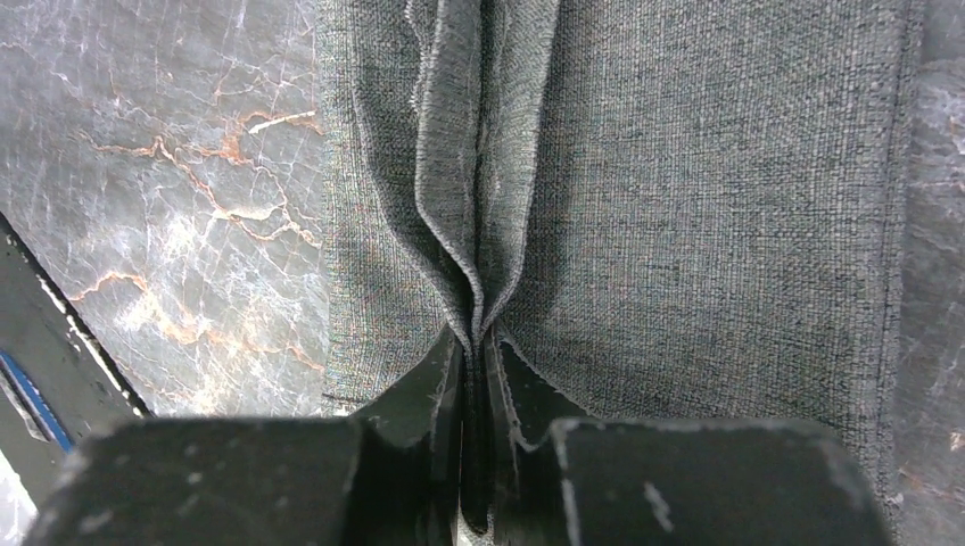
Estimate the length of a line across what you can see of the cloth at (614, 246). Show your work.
Actual size ≈ 15.1 cm
Edges: (327, 233), (898, 260)
Size in pixels = √((898 − 327)² + (260 − 233)²) = 572 px
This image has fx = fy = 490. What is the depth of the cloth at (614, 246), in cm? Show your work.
Depth = focal length × actual size / size in pixels = 490 × 15.1 / 572 = 12.9 cm
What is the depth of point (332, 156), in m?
0.16
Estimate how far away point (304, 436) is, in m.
0.03
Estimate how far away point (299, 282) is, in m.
0.19
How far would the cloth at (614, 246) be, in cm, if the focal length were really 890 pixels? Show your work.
Depth = focal length × actual size / size in pixels = 890 × 15.1 / 572 = 23.5 cm
